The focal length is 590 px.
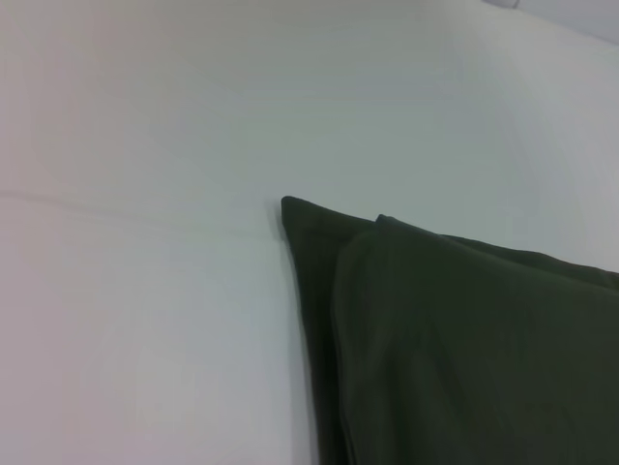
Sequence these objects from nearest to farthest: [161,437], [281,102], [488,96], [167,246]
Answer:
[161,437] < [167,246] < [281,102] < [488,96]

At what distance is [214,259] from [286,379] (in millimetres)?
74

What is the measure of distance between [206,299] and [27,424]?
0.308ft

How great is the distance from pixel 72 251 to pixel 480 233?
26.4 cm

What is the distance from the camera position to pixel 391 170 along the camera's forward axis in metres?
0.42

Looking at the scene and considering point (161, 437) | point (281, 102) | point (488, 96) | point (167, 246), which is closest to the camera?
point (161, 437)

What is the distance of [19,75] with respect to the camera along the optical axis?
35.2 centimetres

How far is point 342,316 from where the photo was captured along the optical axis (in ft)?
0.99

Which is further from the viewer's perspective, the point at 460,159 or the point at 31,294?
the point at 460,159

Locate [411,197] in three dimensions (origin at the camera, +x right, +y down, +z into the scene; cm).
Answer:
(7.5, -2.7, 40.9)

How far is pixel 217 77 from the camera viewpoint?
42.7 centimetres

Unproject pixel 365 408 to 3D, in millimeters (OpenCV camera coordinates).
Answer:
(28, 78, 268)

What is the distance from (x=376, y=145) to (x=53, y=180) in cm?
23.3

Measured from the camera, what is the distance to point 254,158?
1.234 feet

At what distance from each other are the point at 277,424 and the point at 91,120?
8.20 inches

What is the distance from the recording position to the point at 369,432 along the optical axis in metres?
0.26

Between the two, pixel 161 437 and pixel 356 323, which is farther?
pixel 356 323

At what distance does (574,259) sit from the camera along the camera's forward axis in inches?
16.86

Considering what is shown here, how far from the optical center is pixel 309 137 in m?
0.42

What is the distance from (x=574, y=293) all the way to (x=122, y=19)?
37.1cm

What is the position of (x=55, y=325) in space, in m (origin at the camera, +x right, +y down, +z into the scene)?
(-0.102, 0.037, 0.245)

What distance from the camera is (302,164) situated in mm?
391
